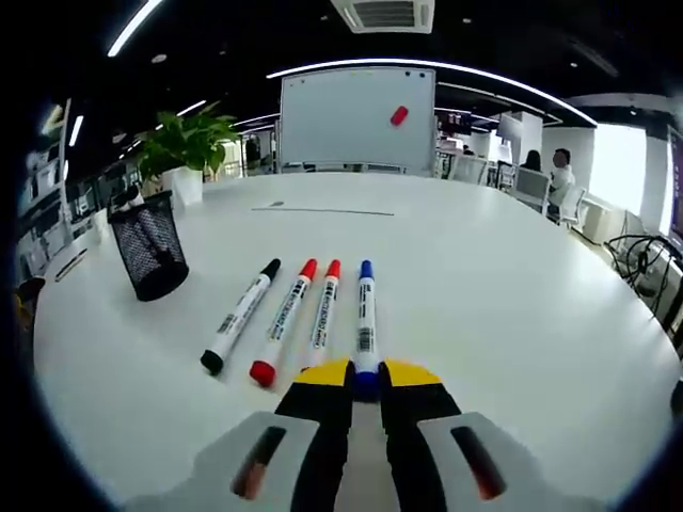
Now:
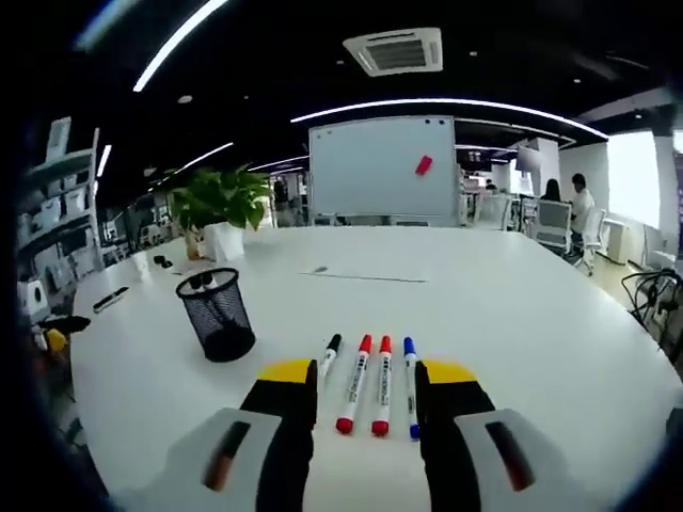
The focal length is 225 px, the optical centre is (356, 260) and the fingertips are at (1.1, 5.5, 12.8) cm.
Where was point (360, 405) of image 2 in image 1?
[287, 344]
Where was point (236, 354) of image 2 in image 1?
[167, 290]
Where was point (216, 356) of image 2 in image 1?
[147, 296]
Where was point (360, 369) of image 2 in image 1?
[294, 296]
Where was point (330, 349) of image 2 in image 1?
[263, 274]
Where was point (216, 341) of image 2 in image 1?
[149, 280]
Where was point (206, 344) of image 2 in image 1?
[139, 284]
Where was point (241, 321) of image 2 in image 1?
[176, 255]
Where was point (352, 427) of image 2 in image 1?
[274, 375]
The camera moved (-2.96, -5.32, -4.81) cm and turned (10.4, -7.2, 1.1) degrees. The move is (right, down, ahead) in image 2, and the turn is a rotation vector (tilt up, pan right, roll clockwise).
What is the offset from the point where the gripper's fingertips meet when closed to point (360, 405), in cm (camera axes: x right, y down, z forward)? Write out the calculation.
In image 1: (287, 344)
Lens distortion: too large to triangulate
Depth by eye ≈ 17.8 cm
Right of the camera ≈ 0.3 cm
Down from the camera ≈ 13.5 cm
Offset = (right, down, depth) − fingertips = (0.3, 13.5, 17.8) − (1.1, 5.5, 12.8) = (-0.8, 8.0, 5.0) cm
Between the fingers? no
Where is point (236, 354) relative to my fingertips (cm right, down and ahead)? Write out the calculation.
In image 1: (167, 290)
Lens distortion: too large to triangulate
Depth by eye ≈ 23.7 cm
Right of the camera ≈ -15.2 cm
Down from the camera ≈ 11.9 cm
Offset = (right, down, depth) − fingertips = (-15.2, 11.9, 23.7) − (1.1, 5.5, 12.8) = (-16.3, 6.4, 10.9) cm
Between the fingers? no
